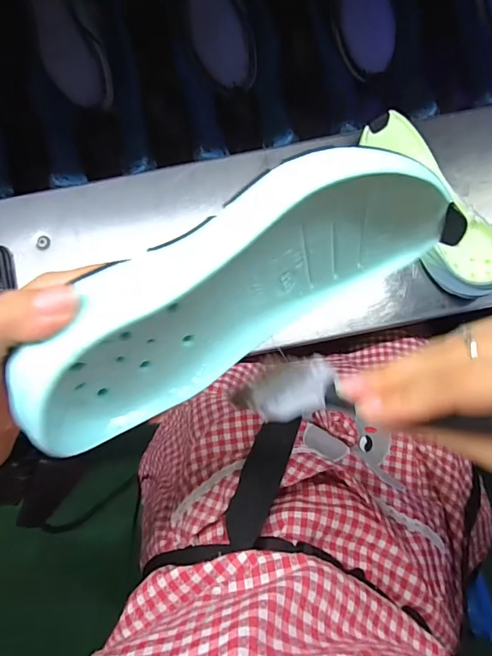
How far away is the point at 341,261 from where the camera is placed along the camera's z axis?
243 mm

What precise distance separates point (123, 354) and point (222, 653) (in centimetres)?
14.4

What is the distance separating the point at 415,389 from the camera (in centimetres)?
18.1

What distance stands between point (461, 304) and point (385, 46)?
353 millimetres

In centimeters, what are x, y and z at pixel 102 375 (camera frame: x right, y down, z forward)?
(-6.5, 2.1, 19.7)

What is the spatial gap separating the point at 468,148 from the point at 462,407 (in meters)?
0.46

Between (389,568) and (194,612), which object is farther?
(389,568)

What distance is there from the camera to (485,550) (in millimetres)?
494

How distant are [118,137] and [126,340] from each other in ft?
1.54

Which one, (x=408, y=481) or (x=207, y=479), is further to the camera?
(x=408, y=481)

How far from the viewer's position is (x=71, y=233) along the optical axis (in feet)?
1.66

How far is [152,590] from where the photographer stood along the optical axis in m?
0.29

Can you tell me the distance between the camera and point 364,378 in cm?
19.9

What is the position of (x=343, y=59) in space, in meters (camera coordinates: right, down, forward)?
(0.132, -0.364, 0.570)

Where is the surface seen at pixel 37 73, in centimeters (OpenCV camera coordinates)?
(-26.6, -32.6, 54.3)

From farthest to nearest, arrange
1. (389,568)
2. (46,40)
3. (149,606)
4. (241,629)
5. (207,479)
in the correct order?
(46,40), (207,479), (389,568), (149,606), (241,629)

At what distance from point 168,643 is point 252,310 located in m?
0.17

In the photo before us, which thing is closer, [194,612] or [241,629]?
[241,629]

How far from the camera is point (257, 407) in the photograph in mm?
227

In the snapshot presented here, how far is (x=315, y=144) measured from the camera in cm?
51.1

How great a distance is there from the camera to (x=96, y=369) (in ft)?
0.63

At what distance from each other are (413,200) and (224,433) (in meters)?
0.27

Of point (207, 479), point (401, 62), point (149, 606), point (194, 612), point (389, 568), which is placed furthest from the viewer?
point (401, 62)
